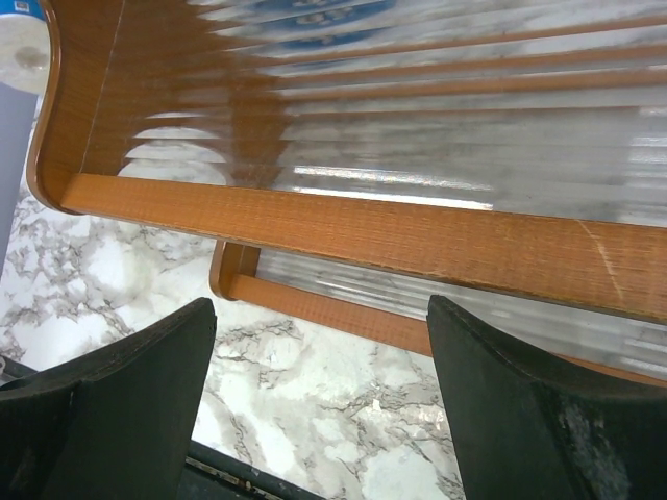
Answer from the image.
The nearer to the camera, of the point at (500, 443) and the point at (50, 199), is the point at (500, 443).
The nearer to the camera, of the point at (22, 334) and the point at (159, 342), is the point at (159, 342).
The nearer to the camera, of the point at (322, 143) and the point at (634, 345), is the point at (634, 345).
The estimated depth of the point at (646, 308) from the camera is 8.4 centimetres.
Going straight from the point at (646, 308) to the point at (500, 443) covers 4.2 centimetres.
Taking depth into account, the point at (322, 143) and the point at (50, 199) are 18.9 centimetres apart.
